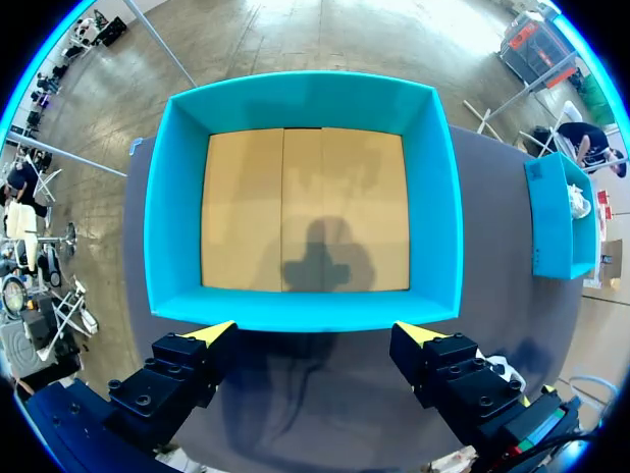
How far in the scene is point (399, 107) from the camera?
26.5 centimetres

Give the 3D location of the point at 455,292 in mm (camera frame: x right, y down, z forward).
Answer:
(159, 62, 202)

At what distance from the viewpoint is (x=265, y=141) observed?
343 mm

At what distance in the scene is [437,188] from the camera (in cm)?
24.3

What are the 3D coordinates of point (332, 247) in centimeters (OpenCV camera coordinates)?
(2.8, 1.7, 33.7)

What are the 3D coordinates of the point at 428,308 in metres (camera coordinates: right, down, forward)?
(0.139, 0.087, 0.226)

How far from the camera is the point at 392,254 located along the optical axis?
337 mm

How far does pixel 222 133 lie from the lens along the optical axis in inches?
13.50

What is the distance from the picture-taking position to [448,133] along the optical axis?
8.18 inches

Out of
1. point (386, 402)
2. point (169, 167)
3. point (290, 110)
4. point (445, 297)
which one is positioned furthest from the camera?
point (386, 402)

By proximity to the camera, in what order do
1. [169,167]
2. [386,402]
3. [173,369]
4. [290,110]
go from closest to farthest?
[173,369]
[169,167]
[290,110]
[386,402]

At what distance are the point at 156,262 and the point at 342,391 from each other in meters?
0.384

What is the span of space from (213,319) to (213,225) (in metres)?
0.185

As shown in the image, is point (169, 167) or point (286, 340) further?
point (286, 340)

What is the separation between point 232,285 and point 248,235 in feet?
0.288

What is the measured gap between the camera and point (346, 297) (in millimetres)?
309

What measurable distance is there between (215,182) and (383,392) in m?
0.512

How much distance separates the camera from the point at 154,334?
0.335 metres

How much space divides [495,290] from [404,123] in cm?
39.6

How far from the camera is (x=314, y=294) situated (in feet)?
1.076

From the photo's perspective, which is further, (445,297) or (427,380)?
(445,297)

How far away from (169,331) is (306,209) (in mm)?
368

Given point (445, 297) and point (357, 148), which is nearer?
point (445, 297)
